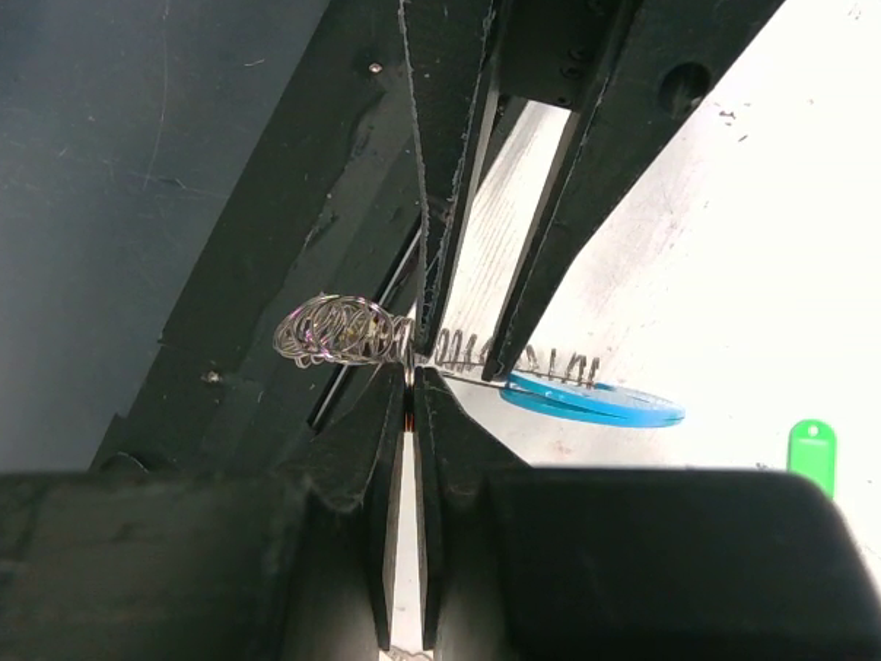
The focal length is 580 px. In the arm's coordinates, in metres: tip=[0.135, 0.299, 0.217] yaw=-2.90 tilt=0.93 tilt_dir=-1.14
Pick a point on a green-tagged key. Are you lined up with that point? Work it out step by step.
Green-tagged key: pixel (813, 445)
Where the gripper would land, going straight down: (501, 352)
Error right in the picture ≈ 0.170 m
Error up in the picture ≈ -0.049 m
Picture right, in the arm's axes = (cos(yaw), sin(yaw)) = (cos(-2.90), sin(-2.90)) = (-0.971, -0.239)
Picture up, in the arm's axes = (-sin(yaw), cos(yaw)) = (0.239, -0.971)
Move = error right × picture right + error up × picture up = 0.170 × (-0.971, -0.239) + (-0.049) × (0.239, -0.971) = (-0.177, 0.007) m
New position = tip + move = (0.135, 0.299) + (-0.177, 0.007) = (-0.042, 0.306) m
Length of the move = √((-0.177)² + 0.007²) = 0.177 m
Lined up (within 0.02 m)? 0.177 ≥ 0.02, so no
